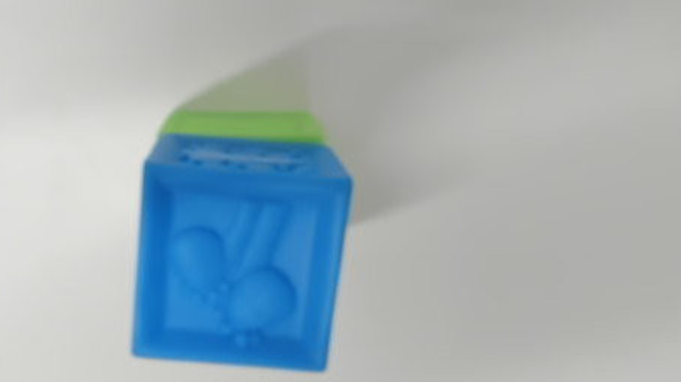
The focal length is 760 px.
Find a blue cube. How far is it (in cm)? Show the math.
Pixel: (243, 216)
Edge pixels: (139, 243), (339, 259)
Apparent size = √((339 - 139)² + (259 - 243)²) = 201 px
True size ≈ 5.2 cm
Depth = focal length · true size / apparent size = 760 · 5.2 / 201 = 19.7 cm
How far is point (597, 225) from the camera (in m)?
0.304
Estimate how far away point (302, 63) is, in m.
0.287
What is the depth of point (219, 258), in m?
0.200
